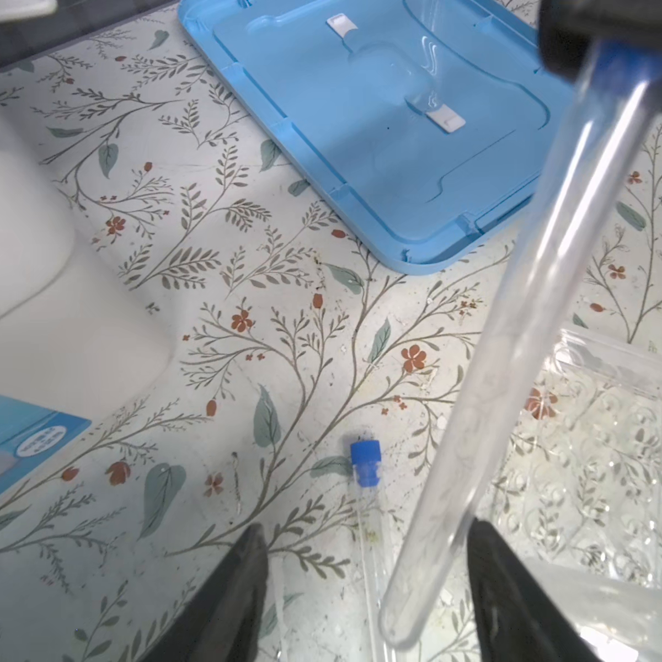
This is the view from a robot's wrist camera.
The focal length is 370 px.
- What is the Euclidean distance from the gripper fingertips to the blue lid at pixel column 369, row 189?
(A) 22.2cm
(B) 14.0cm
- A
